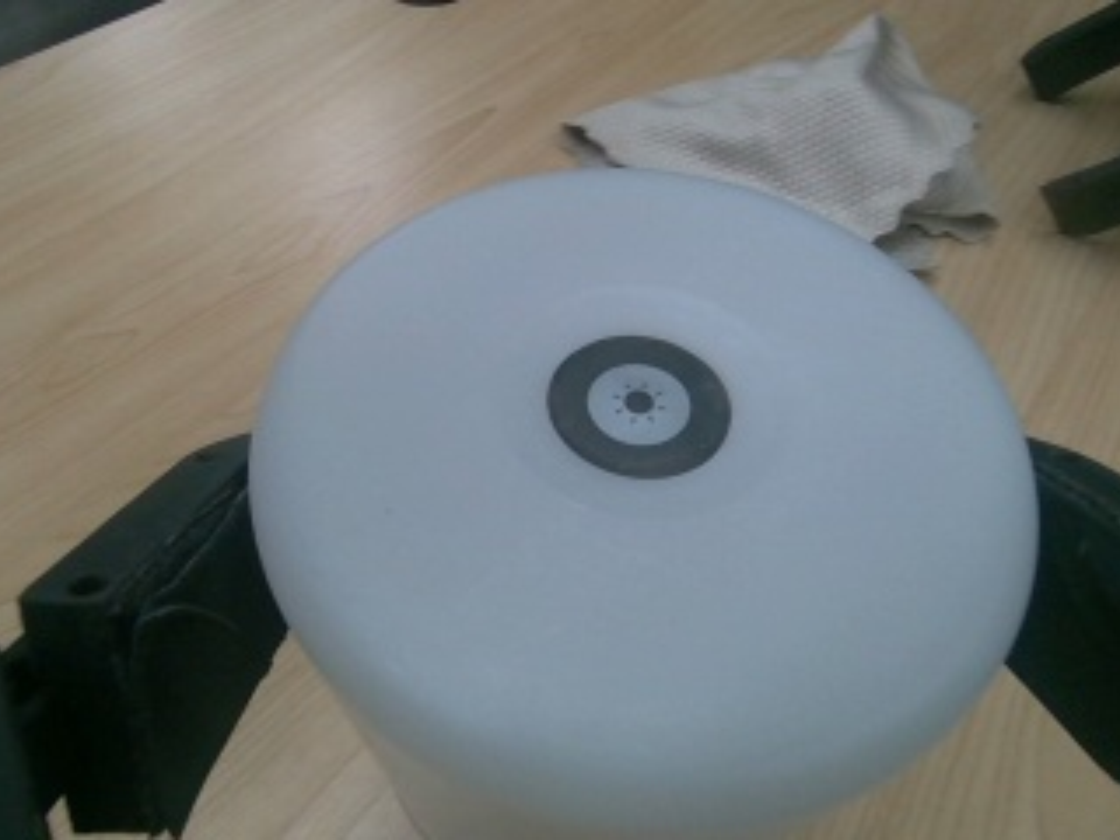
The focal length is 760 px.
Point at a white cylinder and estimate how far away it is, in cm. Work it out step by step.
Pixel: (645, 481)
Endpoints: (253, 505), (1034, 505)
Size in the image = 1034 - 253 = 781 px
Physical size: about 7.0 cm
Depth = focal length * physical size / size in the image = 760 * 7.0 / 781 = 6.8 cm
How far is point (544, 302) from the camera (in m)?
0.077
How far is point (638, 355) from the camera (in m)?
0.073
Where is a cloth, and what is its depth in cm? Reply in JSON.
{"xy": [834, 131], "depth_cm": 26.7}
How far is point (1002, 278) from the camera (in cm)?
26.7
